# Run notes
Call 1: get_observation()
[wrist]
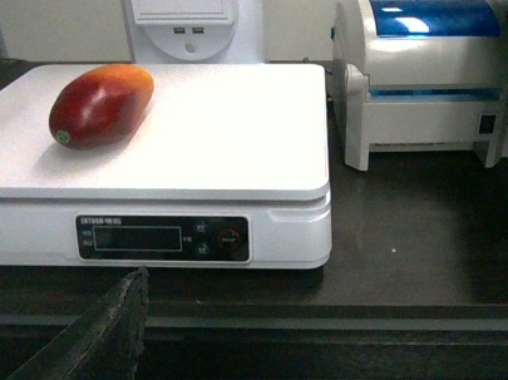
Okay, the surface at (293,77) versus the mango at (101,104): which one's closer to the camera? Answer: the mango at (101,104)
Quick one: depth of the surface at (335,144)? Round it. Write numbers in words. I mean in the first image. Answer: sixty centimetres
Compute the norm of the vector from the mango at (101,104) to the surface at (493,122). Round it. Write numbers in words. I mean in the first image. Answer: thirty-nine centimetres
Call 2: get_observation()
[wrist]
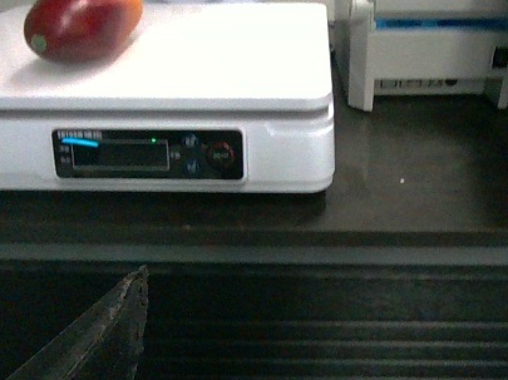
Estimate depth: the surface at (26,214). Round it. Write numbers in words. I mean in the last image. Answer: thirty-eight centimetres
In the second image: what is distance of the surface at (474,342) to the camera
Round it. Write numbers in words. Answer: thirty-nine centimetres
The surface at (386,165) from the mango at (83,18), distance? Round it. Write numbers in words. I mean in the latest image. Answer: twenty-six centimetres
